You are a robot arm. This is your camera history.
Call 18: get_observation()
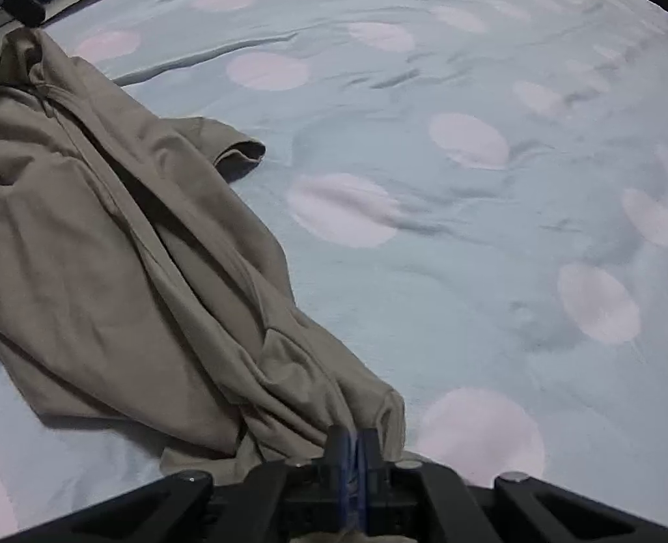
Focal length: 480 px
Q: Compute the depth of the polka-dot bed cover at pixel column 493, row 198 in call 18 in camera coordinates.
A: around 35.2 centimetres
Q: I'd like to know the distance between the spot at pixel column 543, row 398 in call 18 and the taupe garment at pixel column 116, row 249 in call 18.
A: around 24.5 centimetres
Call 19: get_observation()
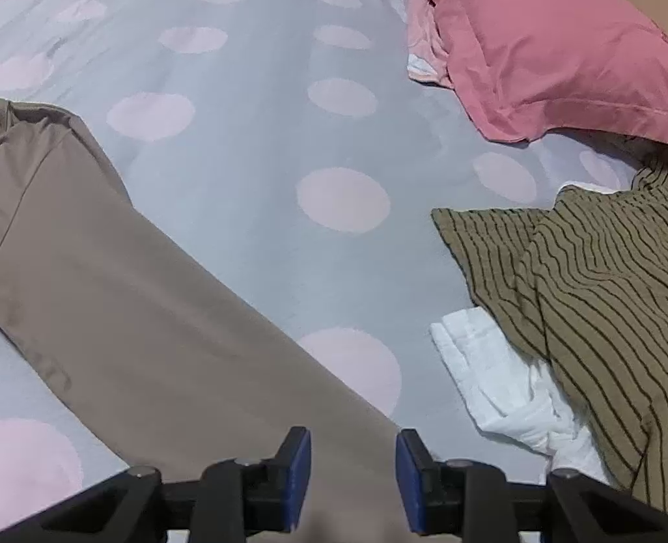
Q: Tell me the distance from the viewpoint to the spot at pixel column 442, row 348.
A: around 30.6 centimetres
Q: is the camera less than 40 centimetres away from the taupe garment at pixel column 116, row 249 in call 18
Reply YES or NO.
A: YES
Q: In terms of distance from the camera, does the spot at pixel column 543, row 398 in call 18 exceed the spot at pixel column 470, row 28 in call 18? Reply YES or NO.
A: NO
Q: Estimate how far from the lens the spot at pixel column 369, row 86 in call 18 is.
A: around 41.6 centimetres
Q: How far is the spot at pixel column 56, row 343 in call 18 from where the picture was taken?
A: around 20.3 centimetres
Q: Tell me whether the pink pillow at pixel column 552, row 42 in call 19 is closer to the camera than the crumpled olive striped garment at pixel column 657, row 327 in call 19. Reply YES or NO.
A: NO
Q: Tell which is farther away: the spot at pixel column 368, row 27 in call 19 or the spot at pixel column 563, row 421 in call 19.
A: the spot at pixel column 368, row 27 in call 19
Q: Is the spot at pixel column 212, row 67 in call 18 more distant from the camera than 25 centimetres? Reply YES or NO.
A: YES
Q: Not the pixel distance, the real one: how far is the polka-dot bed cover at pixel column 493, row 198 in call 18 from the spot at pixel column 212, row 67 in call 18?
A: around 26.6 centimetres
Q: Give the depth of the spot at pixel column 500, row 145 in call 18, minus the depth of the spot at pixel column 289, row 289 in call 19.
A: 9.2 centimetres
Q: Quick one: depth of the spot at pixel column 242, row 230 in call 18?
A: around 25.9 centimetres
